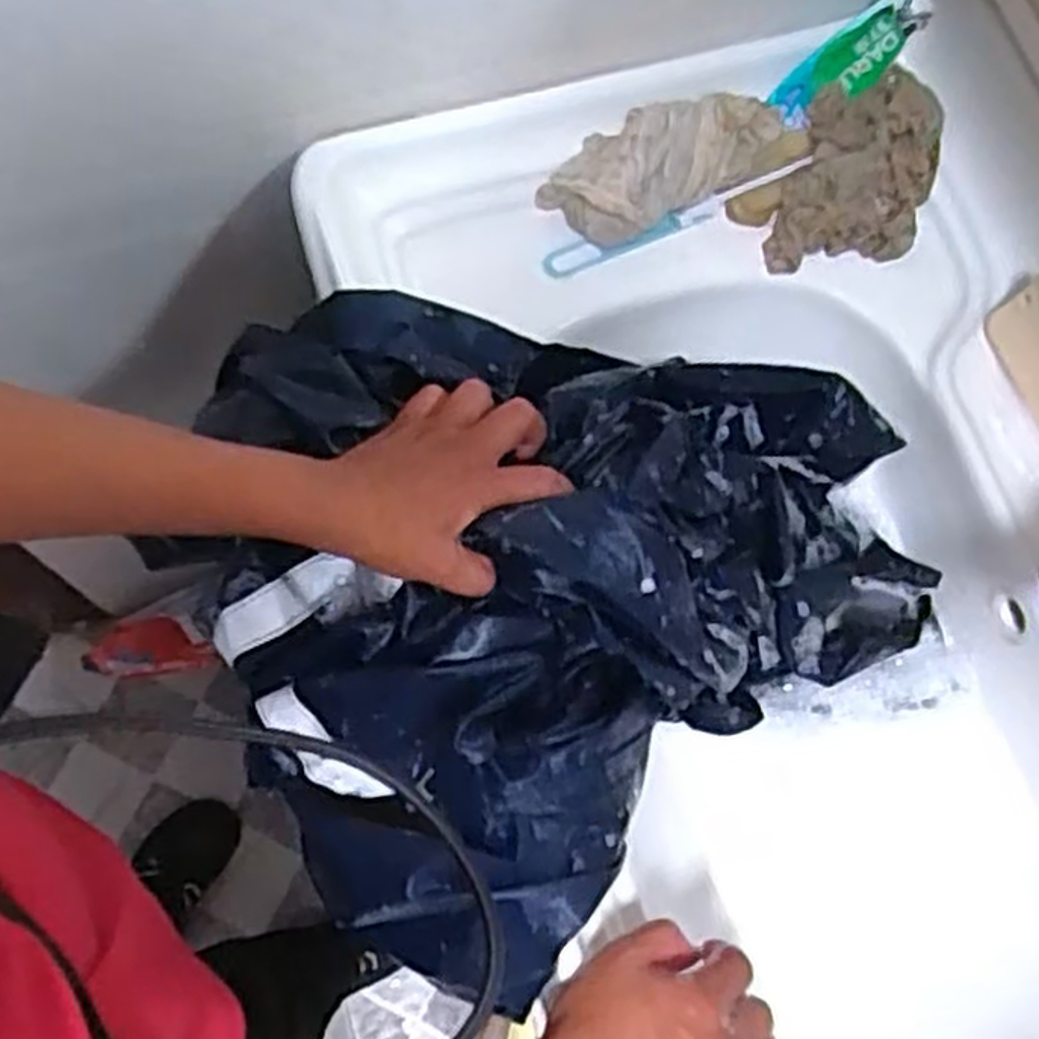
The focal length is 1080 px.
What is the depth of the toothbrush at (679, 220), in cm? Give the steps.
Edges: (542, 270), (810, 164)
Actual span across the view ≈ 19.1 cm
Span in the image = √((810 − 542)² + (270 − 164)²) = 288 px
Depth = focal length × actual span / span in the image = 1080 × 19.1 / 288 = 71.6 cm
